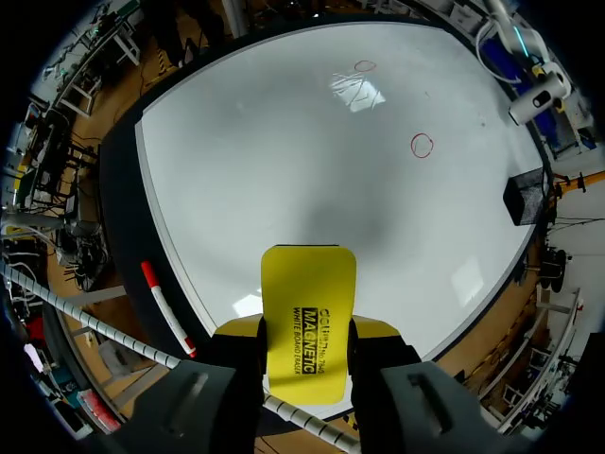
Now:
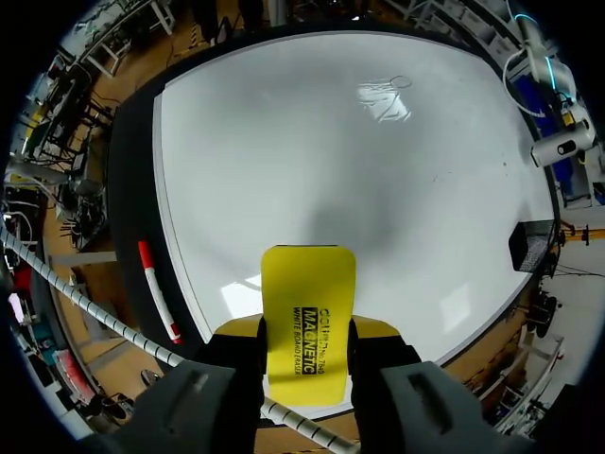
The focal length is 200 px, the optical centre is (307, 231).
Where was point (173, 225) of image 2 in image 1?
[172, 243]
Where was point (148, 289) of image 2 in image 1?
[157, 307]
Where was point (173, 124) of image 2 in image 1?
[157, 147]
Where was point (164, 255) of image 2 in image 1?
[170, 274]
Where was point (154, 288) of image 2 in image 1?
[163, 306]
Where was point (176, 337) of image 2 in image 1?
[191, 350]
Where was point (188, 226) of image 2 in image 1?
[187, 241]
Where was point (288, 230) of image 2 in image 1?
[284, 232]
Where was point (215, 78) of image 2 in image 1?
[190, 96]
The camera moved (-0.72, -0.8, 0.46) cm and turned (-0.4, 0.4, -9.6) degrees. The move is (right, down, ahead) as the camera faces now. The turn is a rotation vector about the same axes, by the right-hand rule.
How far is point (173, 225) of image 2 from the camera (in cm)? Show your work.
In image 1: (172, 243)
Lens distortion: too large to triangulate
Depth by eye ≈ 20.3 cm
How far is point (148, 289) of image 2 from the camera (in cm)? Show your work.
In image 1: (157, 307)
Lens distortion: too large to triangulate
Depth by eye ≈ 20.3 cm
